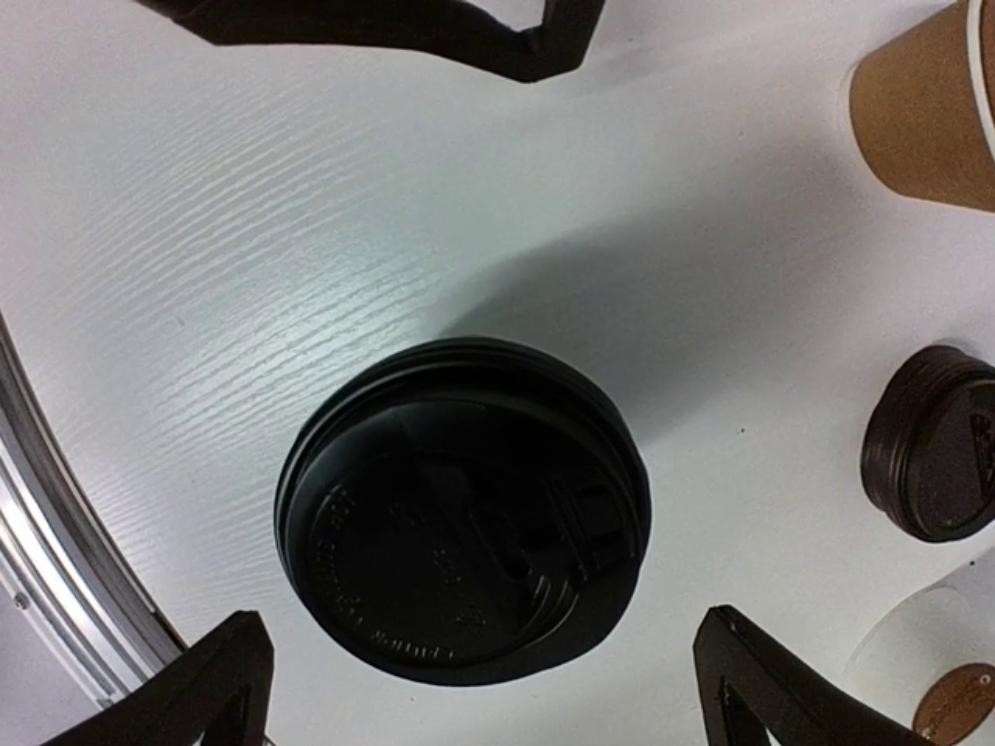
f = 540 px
jaw alignment to the black lid at (464, 490) (centimeters; positive means right and down) = [-0.3, -2.3]
the black lid at (464, 490) forward offset from the gripper tips along the approach axis (centimeters) = 2.1
